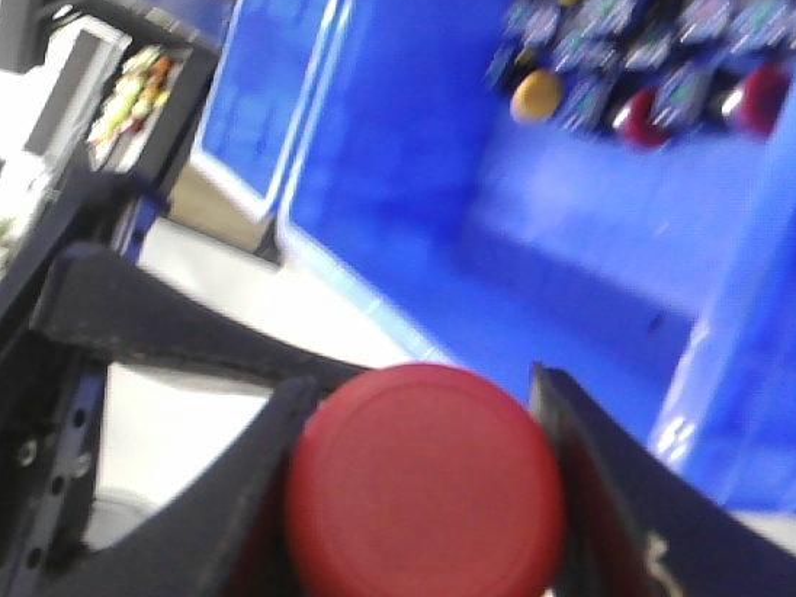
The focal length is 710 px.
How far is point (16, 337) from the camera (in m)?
0.154
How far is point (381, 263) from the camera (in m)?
0.594
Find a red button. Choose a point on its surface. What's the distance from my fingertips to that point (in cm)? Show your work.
Where the fingertips would meet: at (429, 427), depth ≈ 11.7 cm
Red button: at (423, 488), depth ≈ 9.3 cm
Ahead = object depth - fingertip depth = 9.3 - 11.7 = -2.4 cm
Right of the fingertips ≈ -0.1 cm
Down from the fingertips ≈ 0.2 cm
Distance = √(ahead² + right² + down²) = √((-2.4)² + (-0.1)² + 0.2²) = 2.4 cm
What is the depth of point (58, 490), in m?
0.160
